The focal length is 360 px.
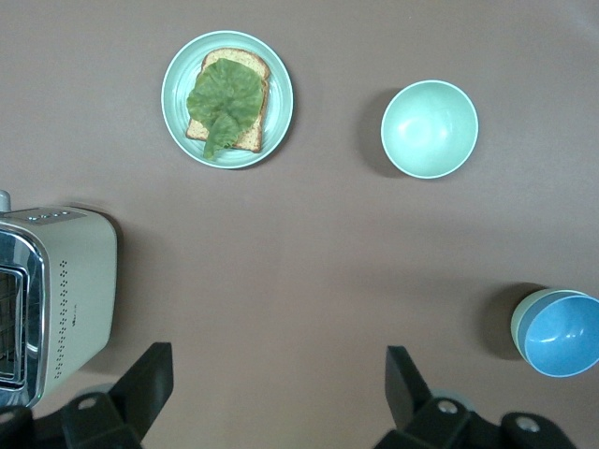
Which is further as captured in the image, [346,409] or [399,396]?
[346,409]

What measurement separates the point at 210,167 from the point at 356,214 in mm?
246

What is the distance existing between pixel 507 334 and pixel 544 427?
59.4cm

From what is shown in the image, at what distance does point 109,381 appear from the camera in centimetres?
64.8

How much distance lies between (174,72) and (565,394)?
82.7 cm

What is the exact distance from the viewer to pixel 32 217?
0.482 meters

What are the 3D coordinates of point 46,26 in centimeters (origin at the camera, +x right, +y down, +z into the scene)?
(-39.6, -31.2, 55.7)

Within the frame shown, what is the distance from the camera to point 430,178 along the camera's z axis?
515 mm

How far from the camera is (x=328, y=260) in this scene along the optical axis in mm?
596

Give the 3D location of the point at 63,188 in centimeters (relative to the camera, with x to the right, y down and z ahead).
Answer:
(-39.7, -6.6, 59.7)

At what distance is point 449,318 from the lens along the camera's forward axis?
602 mm

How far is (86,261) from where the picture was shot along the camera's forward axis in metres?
0.511

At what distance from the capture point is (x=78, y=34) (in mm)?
557

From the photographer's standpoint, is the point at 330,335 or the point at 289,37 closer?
the point at 289,37

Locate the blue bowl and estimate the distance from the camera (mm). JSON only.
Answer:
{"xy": [564, 336], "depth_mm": 572}

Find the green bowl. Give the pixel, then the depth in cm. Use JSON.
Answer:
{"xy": [518, 322], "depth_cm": 55.0}

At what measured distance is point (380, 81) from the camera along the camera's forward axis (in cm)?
55.0

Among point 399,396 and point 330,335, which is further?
point 330,335

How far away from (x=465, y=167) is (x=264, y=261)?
1.158 feet
